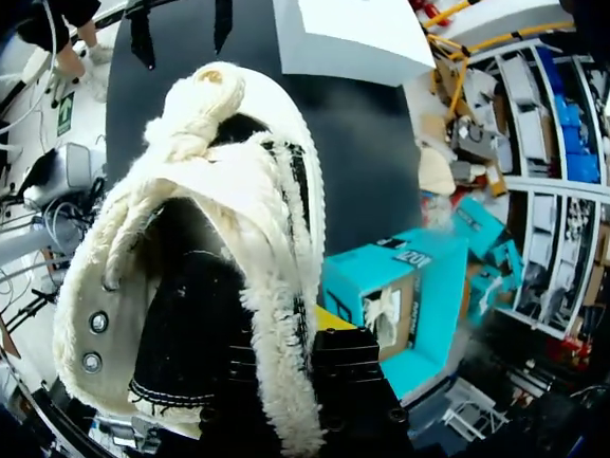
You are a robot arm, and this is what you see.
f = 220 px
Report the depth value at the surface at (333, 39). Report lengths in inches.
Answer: Approximately 10.0 inches.
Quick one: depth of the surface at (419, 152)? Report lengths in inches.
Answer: Approximately 50.3 inches.
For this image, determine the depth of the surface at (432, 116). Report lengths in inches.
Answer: Approximately 54.2 inches.
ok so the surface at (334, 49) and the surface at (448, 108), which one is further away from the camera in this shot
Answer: The surface at (448, 108).
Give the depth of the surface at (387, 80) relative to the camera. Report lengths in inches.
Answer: Approximately 16.4 inches.
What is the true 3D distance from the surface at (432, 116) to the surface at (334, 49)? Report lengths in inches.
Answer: Approximately 61.1 inches.
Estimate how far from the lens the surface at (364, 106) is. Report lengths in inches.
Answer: Approximately 17.0 inches.
